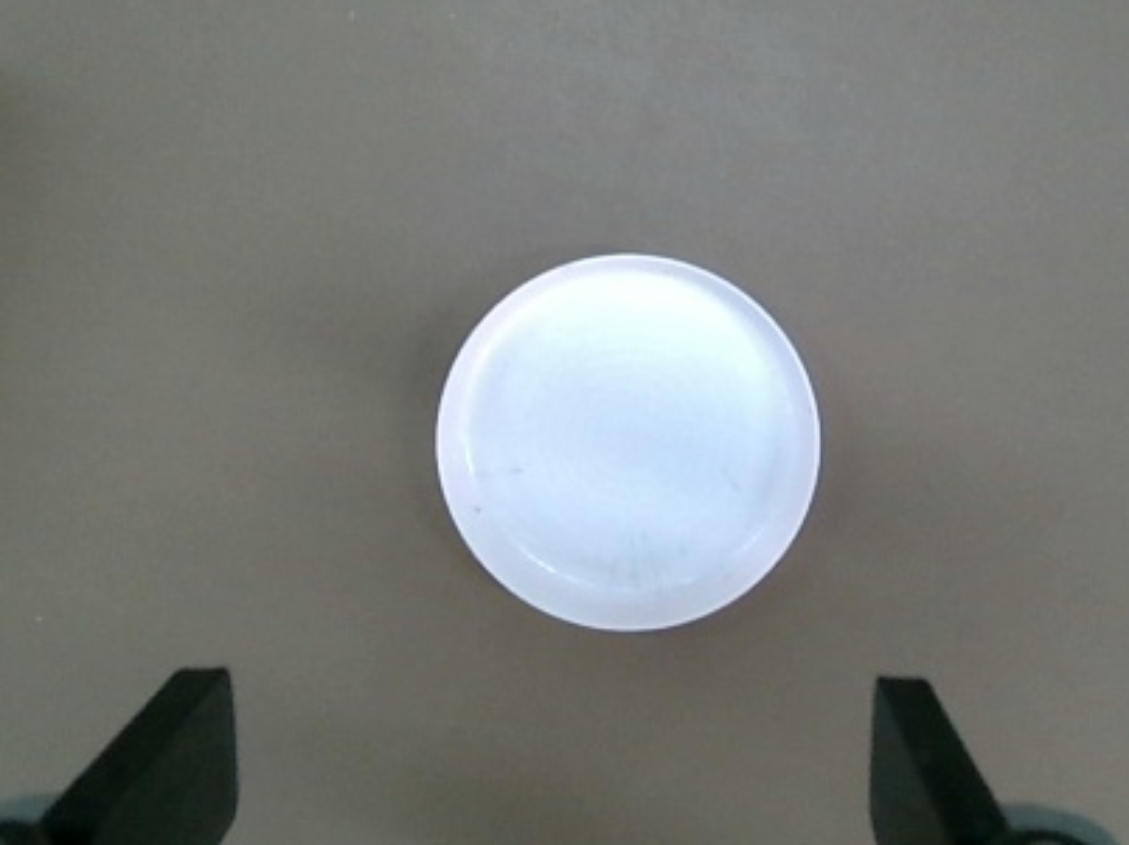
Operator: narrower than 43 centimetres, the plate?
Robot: Yes
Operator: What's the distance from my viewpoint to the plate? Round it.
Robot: 54 centimetres
